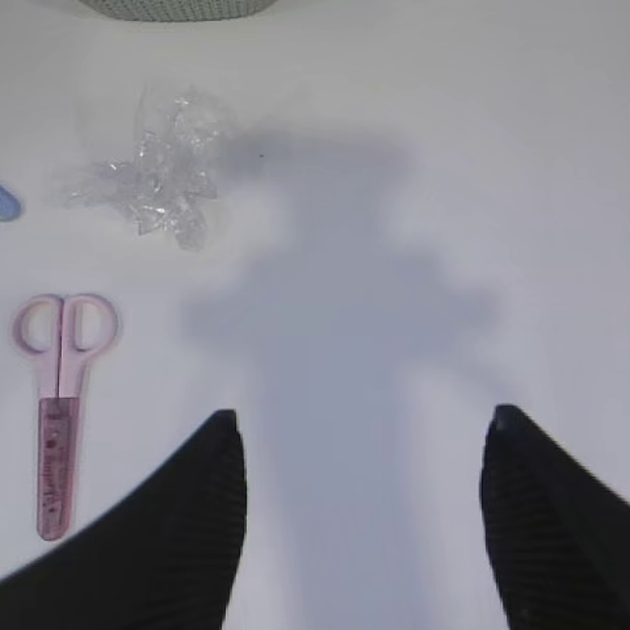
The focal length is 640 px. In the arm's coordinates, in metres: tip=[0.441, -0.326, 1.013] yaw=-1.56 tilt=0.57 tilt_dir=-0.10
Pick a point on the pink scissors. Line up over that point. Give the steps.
Pink scissors: at (61, 395)
Spot straight below the gripper: (325, 396)
Offset right in the picture ≈ -0.136 m
Offset up in the picture ≈ 0.003 m
Picture right, in the arm's axes = (cos(yaw), sin(yaw)) = (cos(-1.56), sin(-1.56)) = (0.011, -1.000)
Picture up, in the arm's axes = (-sin(yaw), cos(yaw)) = (1.000, 0.011)
Move = offset right × picture right + offset up × picture up = -0.136 × (0.011, -1.000) + 0.003 × (1.000, 0.011) = (0.002, 0.136) m
New position = tip + move = (0.441, -0.326) + (0.002, 0.136) = (0.443, -0.190) m
Distance to move = √(0.002² + 0.136²) = 0.136 m
Lined up before moving (within 0.02 m)? 0.136 ≥ 0.02, so no
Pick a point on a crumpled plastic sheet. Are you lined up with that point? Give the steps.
Crumpled plastic sheet: at (156, 172)
Spot straight below the gripper: (325, 396)
Offset right in the picture ≈ -0.096 m
Offset up in the picture ≈ 0.128 m
Picture right, in the arm's axes = (cos(yaw), sin(yaw)) = (cos(-1.56), sin(-1.56)) = (0.011, -1.000)
Picture up, in the arm's axes = (-sin(yaw), cos(yaw)) = (1.000, 0.011)
Move = offset right × picture right + offset up × picture up = -0.096 × (0.011, -1.000) + 0.128 × (1.000, 0.011) = (0.127, 0.097) m
New position = tip + move = (0.441, -0.326) + (0.127, 0.097) = (0.568, -0.229) m
Distance to move = √(0.127² + 0.097²) = 0.160 m
Lined up (within 0.02 m)? 0.160 ≥ 0.02, so no
